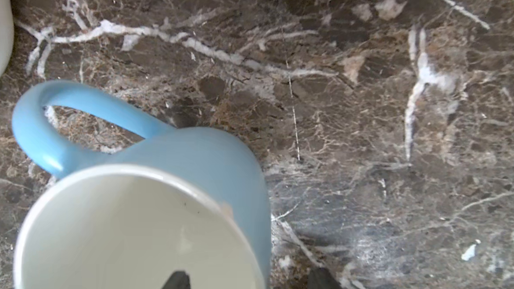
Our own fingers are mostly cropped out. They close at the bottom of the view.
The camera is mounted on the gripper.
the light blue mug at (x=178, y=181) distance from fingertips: 4.1 cm
